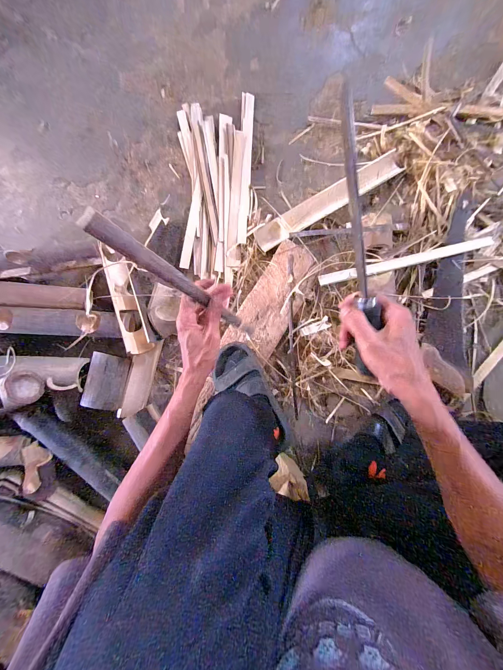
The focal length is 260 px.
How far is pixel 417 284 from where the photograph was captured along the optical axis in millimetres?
604

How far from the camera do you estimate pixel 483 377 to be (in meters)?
0.588

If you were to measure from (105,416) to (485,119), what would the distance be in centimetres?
116.2

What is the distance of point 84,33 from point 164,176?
0.514 meters

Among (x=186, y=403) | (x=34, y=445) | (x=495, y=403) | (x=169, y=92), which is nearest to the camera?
(x=186, y=403)

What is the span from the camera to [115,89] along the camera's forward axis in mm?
740

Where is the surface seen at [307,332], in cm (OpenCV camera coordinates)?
(13.1, -0.7, 61.3)

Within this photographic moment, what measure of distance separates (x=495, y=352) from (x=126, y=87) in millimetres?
1172

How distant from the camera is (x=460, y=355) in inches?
23.17

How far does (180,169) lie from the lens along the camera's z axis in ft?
2.299

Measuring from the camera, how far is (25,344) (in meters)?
0.657

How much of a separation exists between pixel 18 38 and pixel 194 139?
66.0 centimetres

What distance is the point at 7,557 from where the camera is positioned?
2.007 ft

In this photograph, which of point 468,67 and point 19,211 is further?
point 19,211

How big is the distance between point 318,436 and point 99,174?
0.911m

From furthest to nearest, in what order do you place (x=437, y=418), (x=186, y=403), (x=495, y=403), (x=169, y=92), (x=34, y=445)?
1. (x=169, y=92)
2. (x=34, y=445)
3. (x=495, y=403)
4. (x=186, y=403)
5. (x=437, y=418)

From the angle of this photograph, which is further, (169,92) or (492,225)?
(169,92)

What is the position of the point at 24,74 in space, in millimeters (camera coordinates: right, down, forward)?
(-669, -769, 776)

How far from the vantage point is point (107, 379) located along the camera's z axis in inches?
24.28

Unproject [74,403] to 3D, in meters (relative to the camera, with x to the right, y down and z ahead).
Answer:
(-0.417, 0.163, 0.622)

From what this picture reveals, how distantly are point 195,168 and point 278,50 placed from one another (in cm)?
39.8

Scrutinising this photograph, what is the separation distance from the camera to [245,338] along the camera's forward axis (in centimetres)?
61.0

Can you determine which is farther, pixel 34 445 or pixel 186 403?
pixel 34 445
